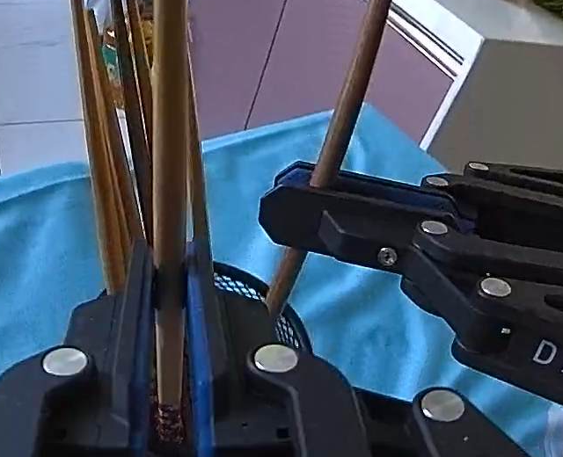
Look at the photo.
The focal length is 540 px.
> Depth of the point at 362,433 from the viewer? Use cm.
It's about 7.3 cm away.
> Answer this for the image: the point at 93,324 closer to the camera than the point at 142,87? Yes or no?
yes
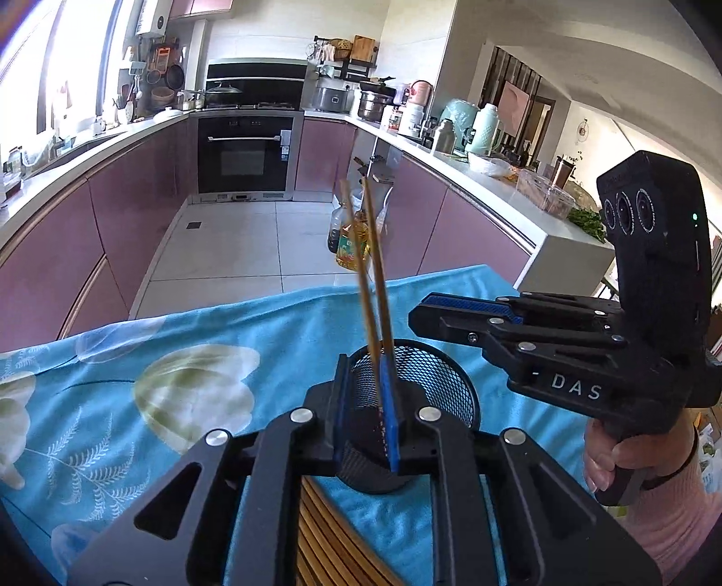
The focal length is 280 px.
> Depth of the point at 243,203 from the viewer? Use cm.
It's about 207.8 cm away.
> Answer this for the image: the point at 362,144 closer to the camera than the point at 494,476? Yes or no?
no
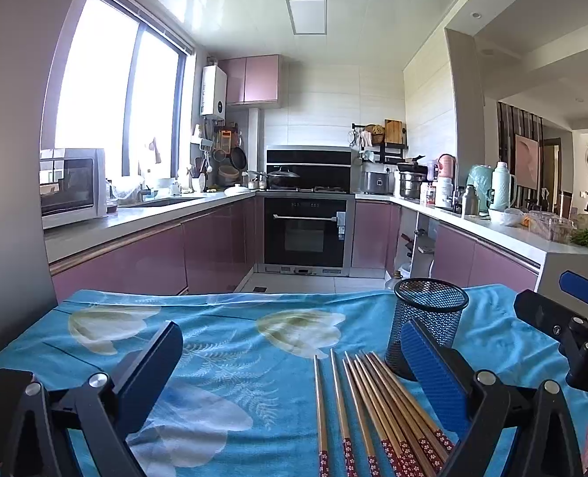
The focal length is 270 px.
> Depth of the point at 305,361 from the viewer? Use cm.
It's about 30.4 cm away.
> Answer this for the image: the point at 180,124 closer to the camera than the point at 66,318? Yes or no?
no
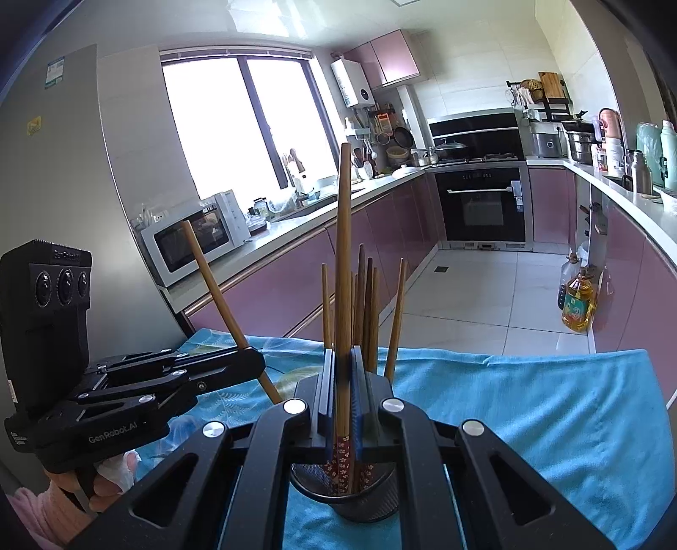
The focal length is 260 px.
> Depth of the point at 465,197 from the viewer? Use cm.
It's about 191.7 cm away.
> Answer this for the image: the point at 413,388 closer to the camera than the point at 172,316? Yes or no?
yes
